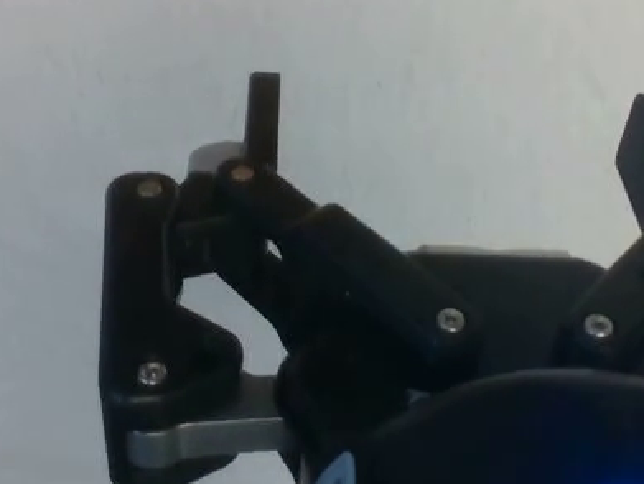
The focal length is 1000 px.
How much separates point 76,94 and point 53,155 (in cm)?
4.3

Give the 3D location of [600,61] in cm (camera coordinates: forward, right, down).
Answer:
(53.0, 14.7, -9.5)

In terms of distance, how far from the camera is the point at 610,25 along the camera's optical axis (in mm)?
517

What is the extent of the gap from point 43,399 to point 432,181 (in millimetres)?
309

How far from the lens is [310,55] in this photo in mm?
527

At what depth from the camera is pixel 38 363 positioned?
0.663 meters

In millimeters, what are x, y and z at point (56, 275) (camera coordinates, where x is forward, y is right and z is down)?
(618, -163, 21)

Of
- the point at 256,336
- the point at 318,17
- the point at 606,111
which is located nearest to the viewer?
the point at 318,17

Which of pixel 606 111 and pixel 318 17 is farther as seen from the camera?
pixel 606 111

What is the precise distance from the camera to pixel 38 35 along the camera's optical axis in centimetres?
52.1

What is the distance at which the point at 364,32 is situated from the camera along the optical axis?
0.519 metres

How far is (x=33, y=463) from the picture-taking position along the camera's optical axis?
0.724m

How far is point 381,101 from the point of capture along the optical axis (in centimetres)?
54.4

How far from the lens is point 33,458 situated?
2.362ft

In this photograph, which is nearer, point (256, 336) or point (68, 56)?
point (68, 56)

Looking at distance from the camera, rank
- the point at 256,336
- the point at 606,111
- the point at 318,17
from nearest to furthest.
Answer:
the point at 318,17
the point at 606,111
the point at 256,336

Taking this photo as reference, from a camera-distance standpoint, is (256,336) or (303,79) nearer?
(303,79)

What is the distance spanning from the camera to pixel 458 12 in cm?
51.2

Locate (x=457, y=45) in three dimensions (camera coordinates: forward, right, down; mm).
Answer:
(524, 71, -103)

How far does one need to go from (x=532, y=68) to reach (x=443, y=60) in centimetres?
4.8

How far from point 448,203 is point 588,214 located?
0.083 m

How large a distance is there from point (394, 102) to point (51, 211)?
210 mm

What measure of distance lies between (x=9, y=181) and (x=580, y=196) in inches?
12.95
